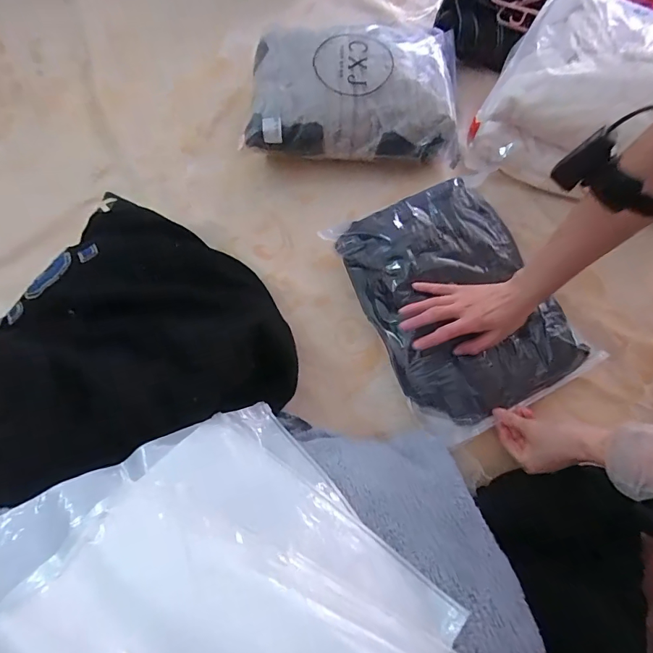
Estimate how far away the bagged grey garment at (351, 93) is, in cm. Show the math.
Opposite edges: (253, 93), (455, 97)
True span ≈ 34.8 cm
Span in the image = √((455 - 253)² + (97 - 93)²) = 202 px
Focal length ≈ 420 px
Depth = focal length × true span / span in the image = 420 × 34.8 / 202 = 72.4 cm
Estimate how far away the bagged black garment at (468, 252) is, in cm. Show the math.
Opposite edges: (406, 197), (528, 405)
True span ≈ 35.3 cm
Span in the image = √((528 - 406)² + (405 - 197)²) = 241 px
Depth = focal length × true span / span in the image = 420 × 35.3 / 241 = 61.5 cm
